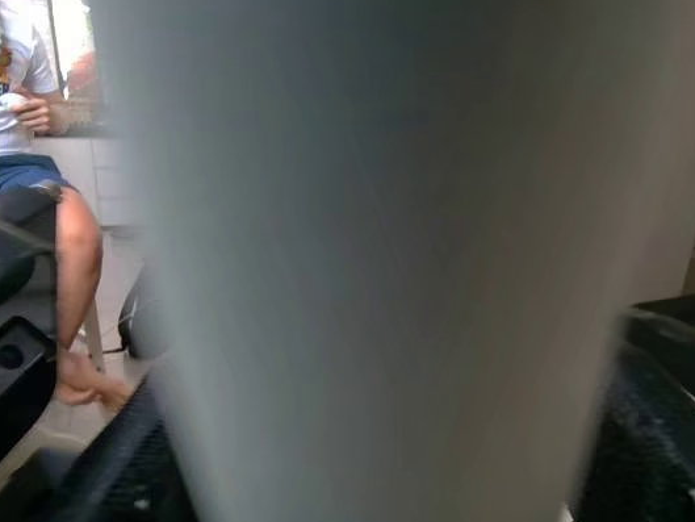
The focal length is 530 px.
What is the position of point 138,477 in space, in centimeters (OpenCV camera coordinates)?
(-2.3, 2.4, 5.8)

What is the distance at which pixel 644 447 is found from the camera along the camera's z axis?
0.060 metres

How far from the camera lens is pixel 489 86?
0.043 m

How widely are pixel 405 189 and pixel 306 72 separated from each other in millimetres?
13

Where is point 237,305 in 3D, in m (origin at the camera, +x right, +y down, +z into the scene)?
(-0.011, 0.005, 0.055)

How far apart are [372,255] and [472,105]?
0.051ft

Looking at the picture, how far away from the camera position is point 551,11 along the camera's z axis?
1.60 inches

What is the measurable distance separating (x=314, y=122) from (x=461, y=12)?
0.047 feet

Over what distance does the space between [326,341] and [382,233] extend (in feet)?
0.043

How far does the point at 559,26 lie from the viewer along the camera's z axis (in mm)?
41

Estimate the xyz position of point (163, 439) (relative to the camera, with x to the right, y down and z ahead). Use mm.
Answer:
(-22, 21, 62)

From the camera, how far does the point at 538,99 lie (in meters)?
0.043

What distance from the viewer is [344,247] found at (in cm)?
5.0

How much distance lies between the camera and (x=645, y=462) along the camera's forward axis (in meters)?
0.060

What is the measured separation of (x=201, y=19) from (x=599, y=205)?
0.038 meters

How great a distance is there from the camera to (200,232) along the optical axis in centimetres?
5.3

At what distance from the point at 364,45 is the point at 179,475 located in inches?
2.00

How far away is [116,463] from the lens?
59 millimetres
